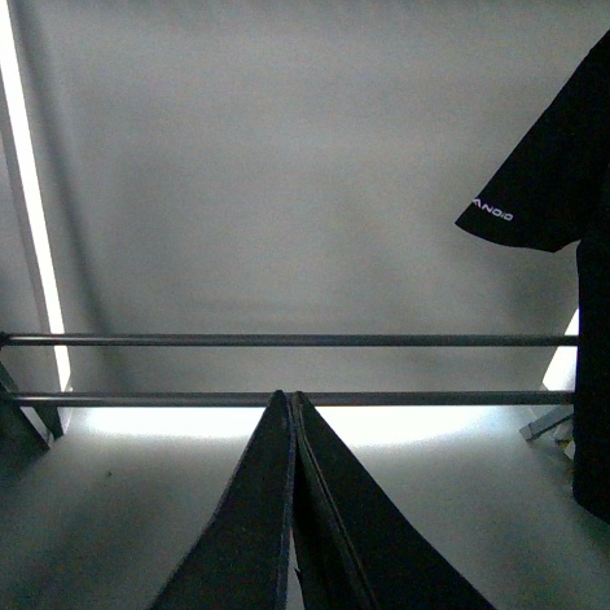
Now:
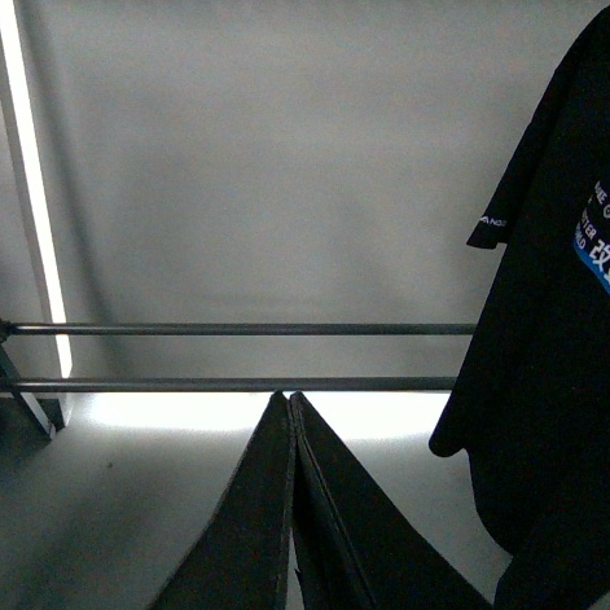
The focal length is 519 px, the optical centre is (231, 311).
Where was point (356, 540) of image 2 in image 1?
on the gripper
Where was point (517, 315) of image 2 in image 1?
moved
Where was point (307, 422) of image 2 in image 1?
on the gripper
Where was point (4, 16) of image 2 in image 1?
out of view
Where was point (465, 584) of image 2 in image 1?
on the gripper
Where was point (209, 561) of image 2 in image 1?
on the gripper
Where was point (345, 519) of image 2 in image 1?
on the gripper
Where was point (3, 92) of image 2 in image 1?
out of view
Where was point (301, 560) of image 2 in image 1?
on the gripper
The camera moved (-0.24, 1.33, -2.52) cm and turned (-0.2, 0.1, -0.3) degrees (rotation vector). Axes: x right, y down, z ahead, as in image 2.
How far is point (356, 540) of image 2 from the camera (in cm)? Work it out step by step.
Match in image 1: it moves with the camera, so can't triangulate
Depth by eye: about 6.4 cm
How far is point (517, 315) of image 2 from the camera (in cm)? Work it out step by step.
Match in image 1: it moved, so can't triangulate
Depth by eye: about 72.4 cm
